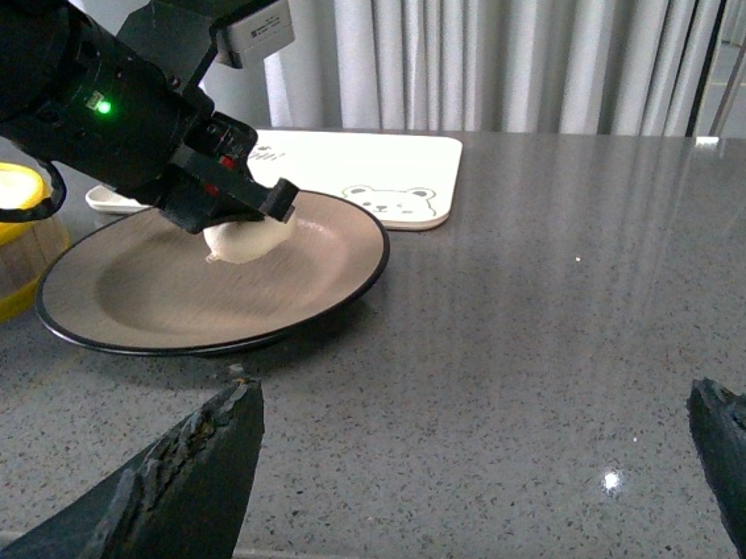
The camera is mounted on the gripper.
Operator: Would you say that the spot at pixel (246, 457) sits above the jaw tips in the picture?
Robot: No.
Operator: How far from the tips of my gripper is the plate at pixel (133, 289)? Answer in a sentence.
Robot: The plate at pixel (133, 289) sits 32.6 centimetres from the gripper's fingertips.
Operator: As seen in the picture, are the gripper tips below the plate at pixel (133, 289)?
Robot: Yes.
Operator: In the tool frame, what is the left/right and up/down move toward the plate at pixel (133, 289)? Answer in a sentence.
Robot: In gripper coordinates, pointing the fingers straight at the plate at pixel (133, 289) calls for a shift of 20.5 centimetres left and 11.6 centimetres down.
